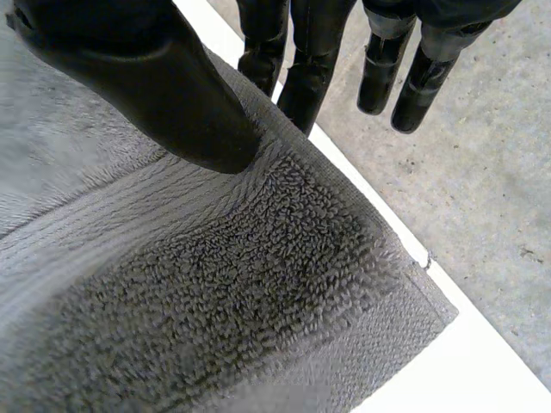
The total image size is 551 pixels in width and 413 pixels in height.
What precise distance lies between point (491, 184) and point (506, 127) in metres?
0.081

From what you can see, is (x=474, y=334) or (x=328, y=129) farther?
(x=328, y=129)

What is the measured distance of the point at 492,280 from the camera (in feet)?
1.629

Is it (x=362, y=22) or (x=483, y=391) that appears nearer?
(x=483, y=391)

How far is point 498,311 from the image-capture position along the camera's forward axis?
495 millimetres

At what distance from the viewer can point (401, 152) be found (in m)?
0.561

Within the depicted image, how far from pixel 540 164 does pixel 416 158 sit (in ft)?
0.527

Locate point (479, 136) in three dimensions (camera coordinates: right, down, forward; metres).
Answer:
(0.302, -0.098, 0.490)

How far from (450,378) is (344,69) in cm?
49.9

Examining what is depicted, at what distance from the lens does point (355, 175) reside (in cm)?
59.1

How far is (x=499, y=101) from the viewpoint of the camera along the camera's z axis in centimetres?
47.1

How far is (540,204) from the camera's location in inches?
17.88

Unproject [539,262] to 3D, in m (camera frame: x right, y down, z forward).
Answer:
(0.366, 0.081, 0.461)

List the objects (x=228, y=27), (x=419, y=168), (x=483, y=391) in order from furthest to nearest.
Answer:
(x=228, y=27)
(x=419, y=168)
(x=483, y=391)

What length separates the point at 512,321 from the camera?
1.593ft

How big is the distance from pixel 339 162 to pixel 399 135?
106mm

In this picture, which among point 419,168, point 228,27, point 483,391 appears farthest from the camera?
point 228,27

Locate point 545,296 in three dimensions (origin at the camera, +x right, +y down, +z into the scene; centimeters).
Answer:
(37.4, 12.7, 46.0)

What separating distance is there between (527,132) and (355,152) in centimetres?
25.0

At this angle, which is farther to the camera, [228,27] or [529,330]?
[228,27]

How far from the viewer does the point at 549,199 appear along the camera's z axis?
0.447 m

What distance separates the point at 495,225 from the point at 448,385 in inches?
9.67

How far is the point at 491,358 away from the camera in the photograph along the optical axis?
1.454ft
